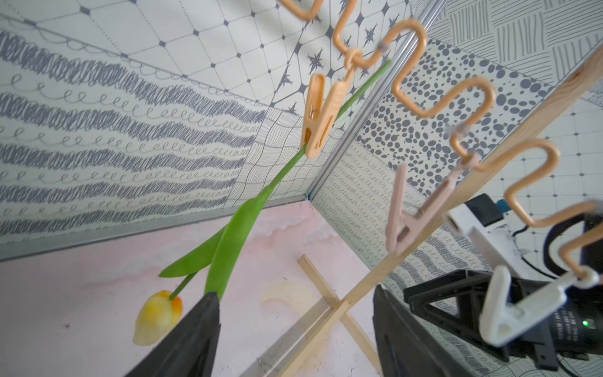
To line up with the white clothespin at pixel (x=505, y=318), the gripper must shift right.
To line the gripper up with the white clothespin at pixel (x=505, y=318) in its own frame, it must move 3.8 inches down.
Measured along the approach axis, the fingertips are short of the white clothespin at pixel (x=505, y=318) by 2.1 inches.
